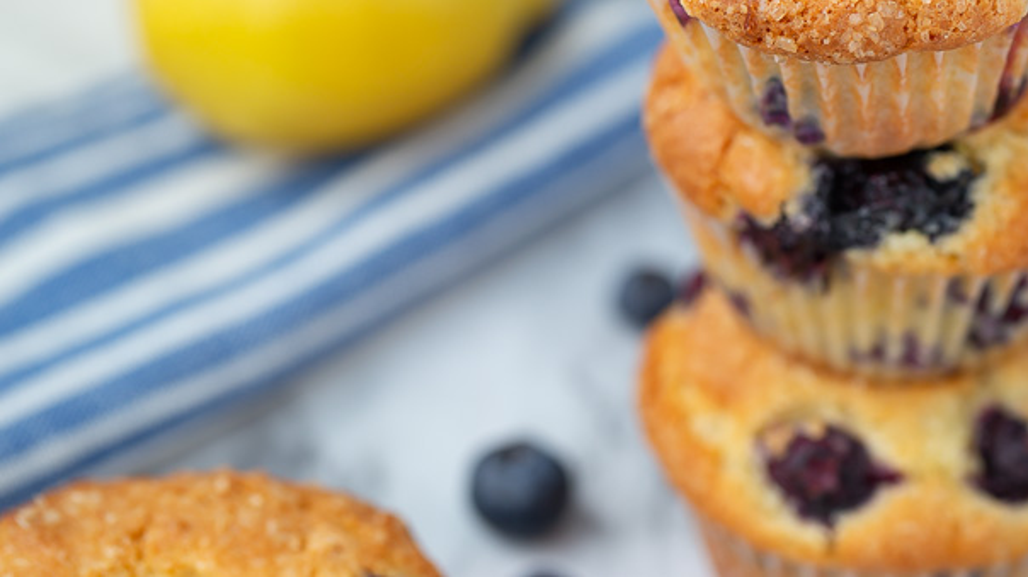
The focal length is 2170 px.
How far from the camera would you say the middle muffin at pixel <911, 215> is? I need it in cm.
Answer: approx. 31.9 centimeters
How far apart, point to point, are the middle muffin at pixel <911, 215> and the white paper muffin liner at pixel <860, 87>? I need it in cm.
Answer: approx. 2.8 centimeters
